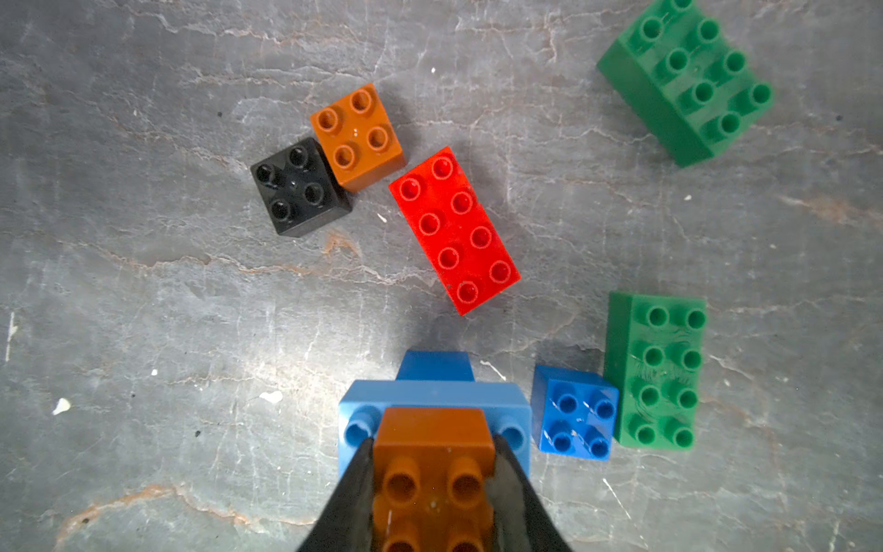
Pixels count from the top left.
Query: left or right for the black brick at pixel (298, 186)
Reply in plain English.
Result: The black brick at pixel (298, 186) is positioned to the gripper's left.
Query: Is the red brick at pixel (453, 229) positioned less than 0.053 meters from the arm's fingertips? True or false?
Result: false
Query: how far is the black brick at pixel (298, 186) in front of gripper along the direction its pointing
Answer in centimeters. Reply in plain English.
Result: The along-axis distance from the fingertips to the black brick at pixel (298, 186) works out to 7.6 centimeters.
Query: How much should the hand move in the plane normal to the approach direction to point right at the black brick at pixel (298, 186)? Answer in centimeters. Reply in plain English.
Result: In the gripper's own frame, pointing the fingers straight at the black brick at pixel (298, 186) calls for a shift of 6.1 centimeters left and 5.9 centimeters up.
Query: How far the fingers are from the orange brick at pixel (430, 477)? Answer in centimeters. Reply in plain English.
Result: The gap from the gripper tips to the orange brick at pixel (430, 477) is around 1.5 centimeters.
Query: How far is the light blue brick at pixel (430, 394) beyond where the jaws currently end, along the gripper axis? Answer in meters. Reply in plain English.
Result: The forward distance from the fingertips along the approach axis to the light blue brick at pixel (430, 394) is 0.017 meters.
